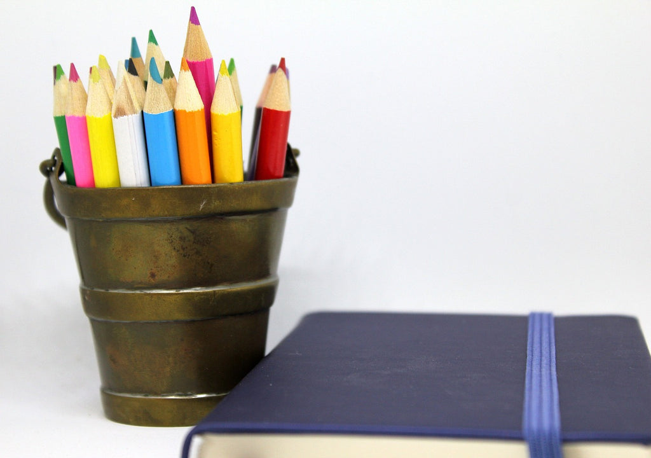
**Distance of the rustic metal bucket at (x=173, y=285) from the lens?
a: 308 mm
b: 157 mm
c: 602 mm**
a

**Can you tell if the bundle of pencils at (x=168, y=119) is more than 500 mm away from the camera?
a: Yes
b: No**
b

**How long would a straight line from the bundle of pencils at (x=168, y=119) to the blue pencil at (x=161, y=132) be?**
4 mm

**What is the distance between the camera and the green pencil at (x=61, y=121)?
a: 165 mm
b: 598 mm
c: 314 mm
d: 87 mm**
c

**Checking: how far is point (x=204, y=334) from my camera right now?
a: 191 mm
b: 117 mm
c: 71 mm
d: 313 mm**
d

